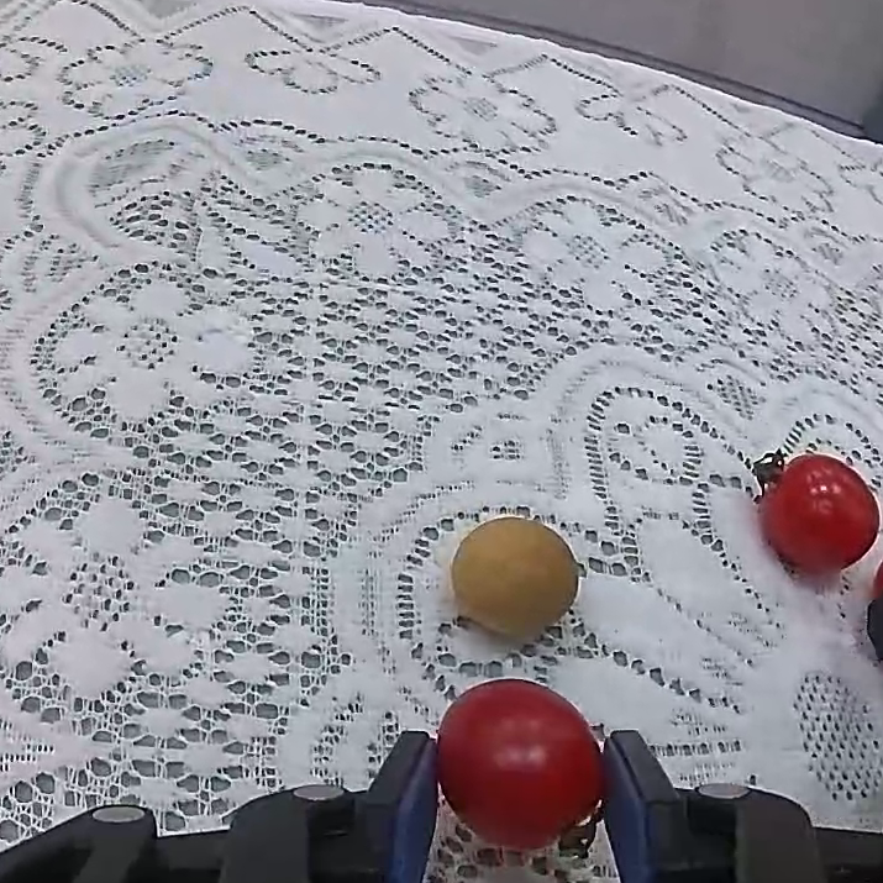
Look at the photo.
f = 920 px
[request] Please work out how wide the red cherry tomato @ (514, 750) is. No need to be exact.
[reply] approximately 27 millimetres
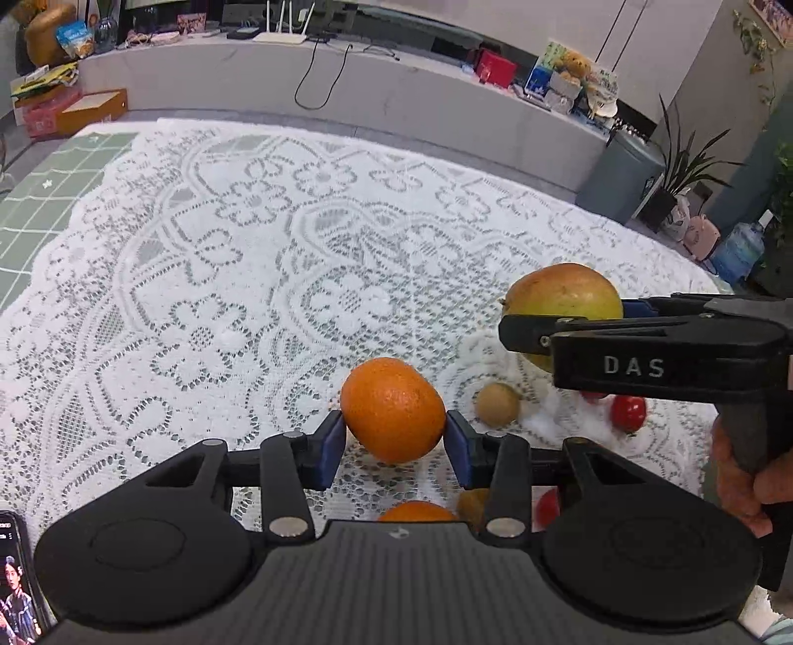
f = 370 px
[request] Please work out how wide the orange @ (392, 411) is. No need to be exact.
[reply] approximately 44 millimetres
